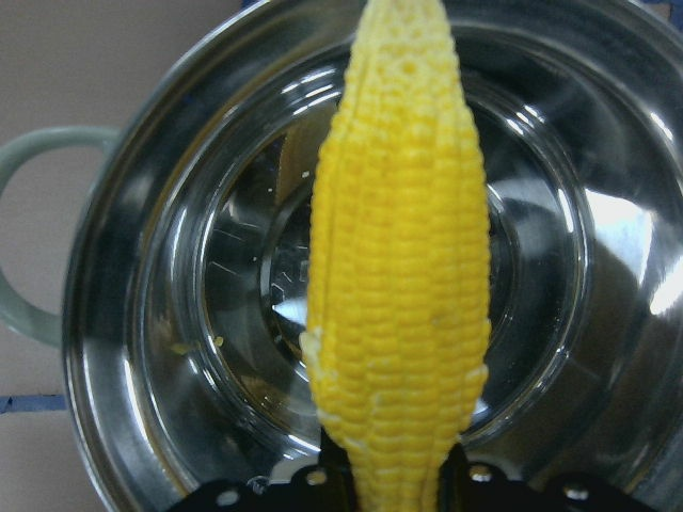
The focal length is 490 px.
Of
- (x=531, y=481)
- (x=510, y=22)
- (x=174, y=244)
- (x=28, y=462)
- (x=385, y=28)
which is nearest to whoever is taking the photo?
(x=385, y=28)

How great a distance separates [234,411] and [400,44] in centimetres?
18.7

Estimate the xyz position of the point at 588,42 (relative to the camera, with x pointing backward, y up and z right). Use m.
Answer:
(-0.157, 0.069, 0.078)

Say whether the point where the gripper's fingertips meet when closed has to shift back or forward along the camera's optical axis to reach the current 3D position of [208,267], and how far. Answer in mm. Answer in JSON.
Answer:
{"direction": "forward", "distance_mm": 68}

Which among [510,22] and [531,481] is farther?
[531,481]

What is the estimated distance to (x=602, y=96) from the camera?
17.4 cm

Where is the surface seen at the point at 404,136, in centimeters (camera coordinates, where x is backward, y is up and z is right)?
(-10.8, 2.7, 1.3)

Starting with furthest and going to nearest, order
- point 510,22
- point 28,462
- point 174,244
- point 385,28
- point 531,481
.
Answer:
1. point 28,462
2. point 531,481
3. point 174,244
4. point 510,22
5. point 385,28

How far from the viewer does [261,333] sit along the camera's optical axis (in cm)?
24.6

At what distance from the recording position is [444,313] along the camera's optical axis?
0.115 m

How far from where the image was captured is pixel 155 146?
0.147 meters

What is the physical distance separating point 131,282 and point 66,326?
22 millimetres

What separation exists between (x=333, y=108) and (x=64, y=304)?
0.125 metres

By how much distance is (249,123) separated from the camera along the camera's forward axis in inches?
7.21

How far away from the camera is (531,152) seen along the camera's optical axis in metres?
0.230

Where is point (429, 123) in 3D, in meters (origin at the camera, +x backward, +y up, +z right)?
(-0.108, 0.029, 0.018)

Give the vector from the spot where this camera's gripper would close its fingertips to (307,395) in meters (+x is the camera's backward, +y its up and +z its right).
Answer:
(-0.094, -0.013, -0.031)

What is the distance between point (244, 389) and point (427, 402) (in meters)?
0.144

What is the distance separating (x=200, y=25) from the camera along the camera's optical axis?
0.250 metres

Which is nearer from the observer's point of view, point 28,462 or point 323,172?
point 323,172

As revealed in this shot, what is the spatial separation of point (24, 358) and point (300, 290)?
0.165 metres

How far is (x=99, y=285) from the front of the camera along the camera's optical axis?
0.150 meters

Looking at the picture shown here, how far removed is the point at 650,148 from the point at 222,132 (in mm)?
153

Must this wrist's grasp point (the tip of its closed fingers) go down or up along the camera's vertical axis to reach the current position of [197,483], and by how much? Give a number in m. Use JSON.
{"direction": "down", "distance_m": 0.022}

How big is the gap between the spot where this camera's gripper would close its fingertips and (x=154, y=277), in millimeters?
92

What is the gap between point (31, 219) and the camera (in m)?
0.260

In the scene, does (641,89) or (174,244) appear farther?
(174,244)
